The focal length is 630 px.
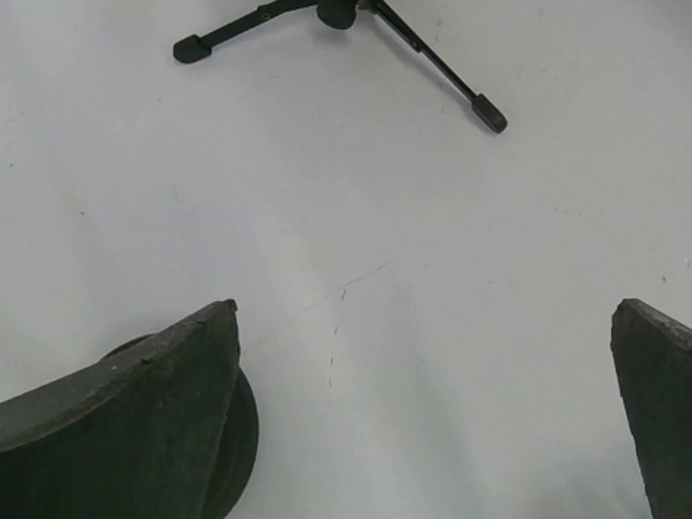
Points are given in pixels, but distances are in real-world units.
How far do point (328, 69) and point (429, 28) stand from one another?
0.065 m

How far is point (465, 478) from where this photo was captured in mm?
300

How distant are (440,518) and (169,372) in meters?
0.224

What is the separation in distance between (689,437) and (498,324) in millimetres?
213

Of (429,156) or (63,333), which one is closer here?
(429,156)

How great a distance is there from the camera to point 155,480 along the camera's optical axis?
110 millimetres

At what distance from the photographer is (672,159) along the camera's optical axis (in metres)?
0.299

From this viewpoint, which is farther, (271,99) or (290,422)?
(271,99)

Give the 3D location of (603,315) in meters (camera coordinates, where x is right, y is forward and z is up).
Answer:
(0.125, 0.294, -0.027)

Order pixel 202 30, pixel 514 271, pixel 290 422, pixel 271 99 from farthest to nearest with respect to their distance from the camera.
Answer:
pixel 202 30
pixel 271 99
pixel 290 422
pixel 514 271

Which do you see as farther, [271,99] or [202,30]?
[202,30]

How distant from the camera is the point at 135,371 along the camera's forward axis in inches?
4.17

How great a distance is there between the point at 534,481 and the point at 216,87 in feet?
0.958

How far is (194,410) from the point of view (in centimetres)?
12.7

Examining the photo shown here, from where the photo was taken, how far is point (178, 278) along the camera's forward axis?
0.379m

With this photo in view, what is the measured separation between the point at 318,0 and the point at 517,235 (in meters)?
0.173

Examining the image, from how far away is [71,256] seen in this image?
408 millimetres

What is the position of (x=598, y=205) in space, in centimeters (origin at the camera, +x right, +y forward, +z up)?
(12.8, 30.7, 2.8)

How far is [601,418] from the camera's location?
0.933ft

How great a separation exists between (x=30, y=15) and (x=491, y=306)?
390 millimetres

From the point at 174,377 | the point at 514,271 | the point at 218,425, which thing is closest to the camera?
the point at 174,377

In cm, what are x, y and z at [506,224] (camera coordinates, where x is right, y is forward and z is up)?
(8.4, 32.1, 1.8)

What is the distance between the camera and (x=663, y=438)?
0.111m
